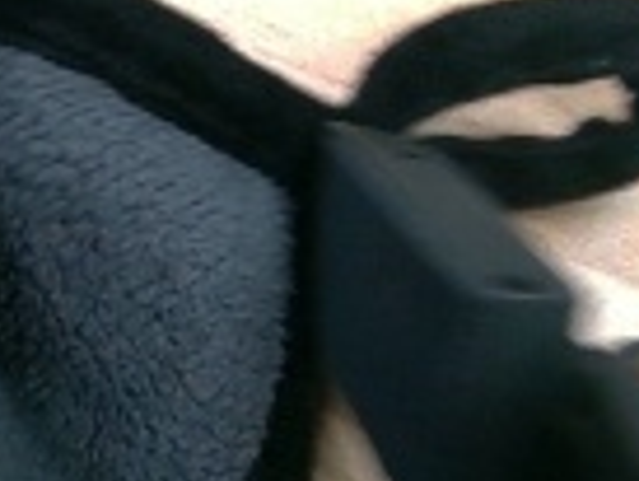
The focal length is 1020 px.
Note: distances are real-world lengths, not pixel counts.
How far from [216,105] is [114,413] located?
0.031 metres

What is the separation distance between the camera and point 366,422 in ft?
0.286

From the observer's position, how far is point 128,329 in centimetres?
8.9

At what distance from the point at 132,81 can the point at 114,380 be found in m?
0.030

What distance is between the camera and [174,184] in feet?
0.310

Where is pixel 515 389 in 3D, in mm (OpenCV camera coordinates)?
(12, 10, 75)

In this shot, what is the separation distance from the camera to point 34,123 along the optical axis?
0.094 meters

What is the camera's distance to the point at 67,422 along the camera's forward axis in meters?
0.087

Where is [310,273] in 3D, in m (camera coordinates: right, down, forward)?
(-0.001, 0.003, 0.096)

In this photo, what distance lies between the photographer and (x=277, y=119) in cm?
9.9

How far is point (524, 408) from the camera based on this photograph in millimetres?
75

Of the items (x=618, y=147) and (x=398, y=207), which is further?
(x=618, y=147)

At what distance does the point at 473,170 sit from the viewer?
4.08 inches

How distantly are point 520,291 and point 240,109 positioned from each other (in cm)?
3.6

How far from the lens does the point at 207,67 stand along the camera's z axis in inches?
3.91

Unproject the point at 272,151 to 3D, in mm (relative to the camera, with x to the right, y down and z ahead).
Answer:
(-5, -9, 99)

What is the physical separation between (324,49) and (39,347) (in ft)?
0.186

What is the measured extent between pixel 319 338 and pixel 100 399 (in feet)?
0.067

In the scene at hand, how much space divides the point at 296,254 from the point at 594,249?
3.9 cm
